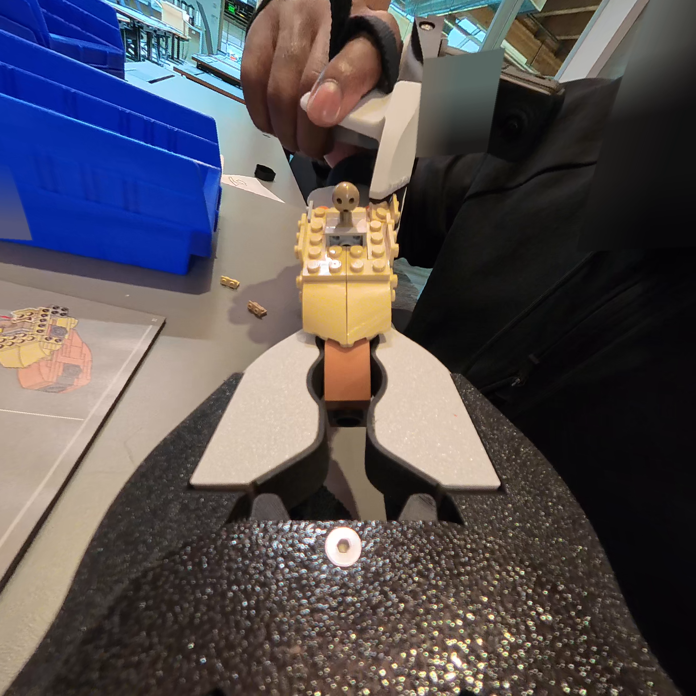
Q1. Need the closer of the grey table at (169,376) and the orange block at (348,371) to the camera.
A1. The orange block

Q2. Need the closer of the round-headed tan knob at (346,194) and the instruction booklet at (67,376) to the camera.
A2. The round-headed tan knob

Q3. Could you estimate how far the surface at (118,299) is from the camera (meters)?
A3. About 0.222 meters

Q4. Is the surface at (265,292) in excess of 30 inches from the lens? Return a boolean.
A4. False

